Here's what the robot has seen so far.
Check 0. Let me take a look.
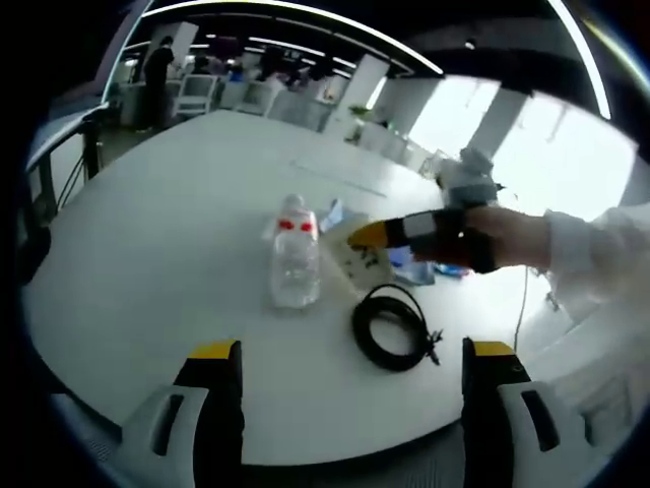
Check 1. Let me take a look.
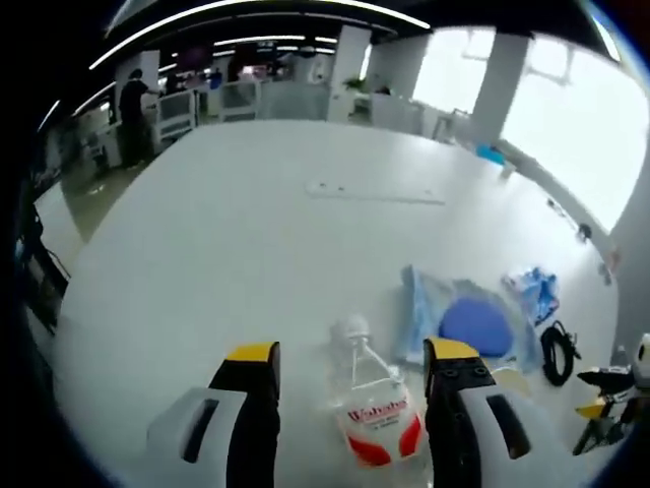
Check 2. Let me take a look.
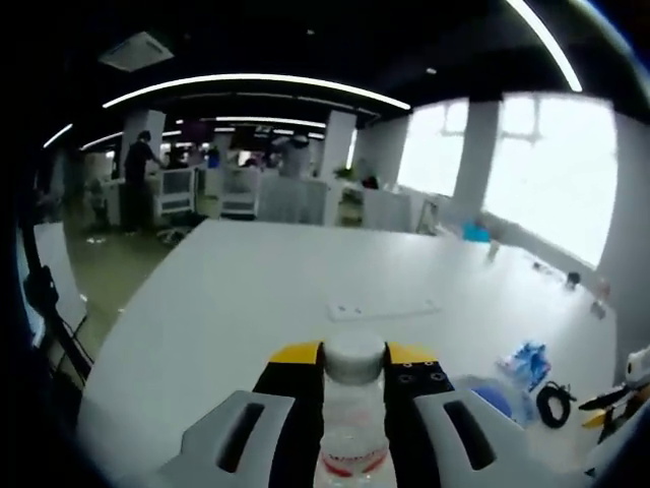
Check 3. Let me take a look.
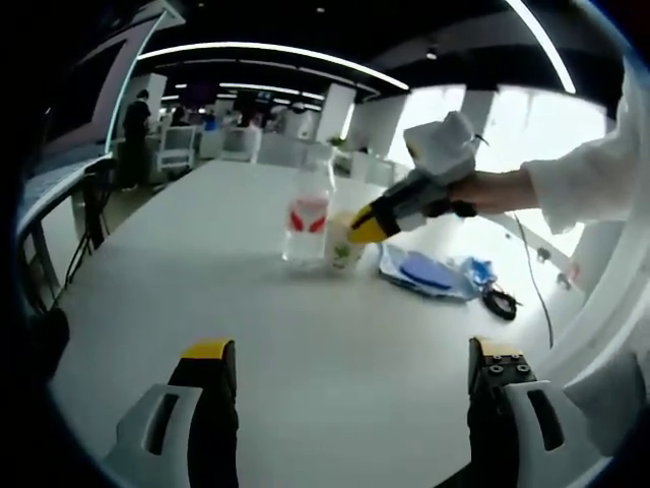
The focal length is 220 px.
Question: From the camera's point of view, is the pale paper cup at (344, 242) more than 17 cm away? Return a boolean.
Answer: True

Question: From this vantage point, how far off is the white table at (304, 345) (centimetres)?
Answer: I'd estimate 19.8 cm.

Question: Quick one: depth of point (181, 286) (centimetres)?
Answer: Estimated at 20.4 cm.

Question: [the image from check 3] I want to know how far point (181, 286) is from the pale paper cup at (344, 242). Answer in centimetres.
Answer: roughly 22.3 cm

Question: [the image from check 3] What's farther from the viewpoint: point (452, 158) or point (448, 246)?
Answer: Probably point (448, 246).

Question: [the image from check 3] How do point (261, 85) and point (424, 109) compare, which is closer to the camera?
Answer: I'd say point (424, 109).

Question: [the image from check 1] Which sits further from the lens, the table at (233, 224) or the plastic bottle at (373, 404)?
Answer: The table, by depth.

